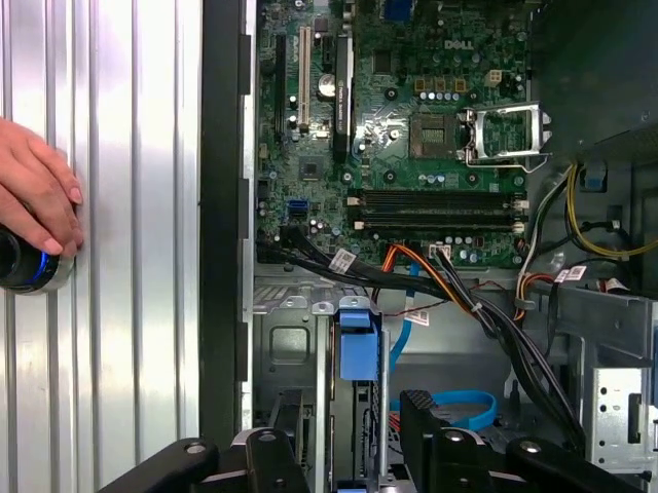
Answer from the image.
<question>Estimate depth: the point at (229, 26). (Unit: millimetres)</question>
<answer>210</answer>
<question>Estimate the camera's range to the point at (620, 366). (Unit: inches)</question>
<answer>9.9</answer>
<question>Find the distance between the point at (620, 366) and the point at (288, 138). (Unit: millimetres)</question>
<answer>302</answer>
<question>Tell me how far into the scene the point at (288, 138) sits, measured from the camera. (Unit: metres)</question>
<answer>0.367</answer>
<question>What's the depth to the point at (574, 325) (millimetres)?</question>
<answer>301</answer>
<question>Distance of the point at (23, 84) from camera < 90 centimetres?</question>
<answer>Yes</answer>
